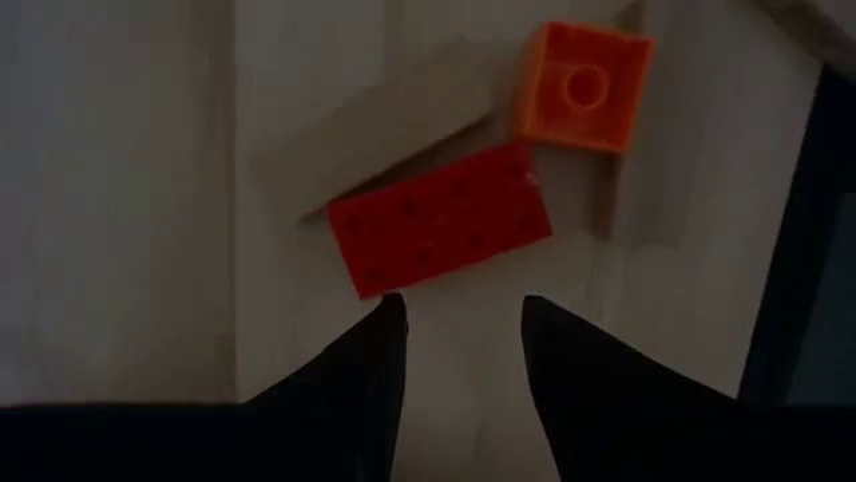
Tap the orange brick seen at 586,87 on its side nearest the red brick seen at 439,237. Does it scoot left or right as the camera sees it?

right

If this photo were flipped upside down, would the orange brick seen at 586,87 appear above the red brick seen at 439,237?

no

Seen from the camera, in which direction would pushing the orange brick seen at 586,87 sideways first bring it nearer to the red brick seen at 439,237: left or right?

left

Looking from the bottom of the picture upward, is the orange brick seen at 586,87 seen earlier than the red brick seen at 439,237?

no

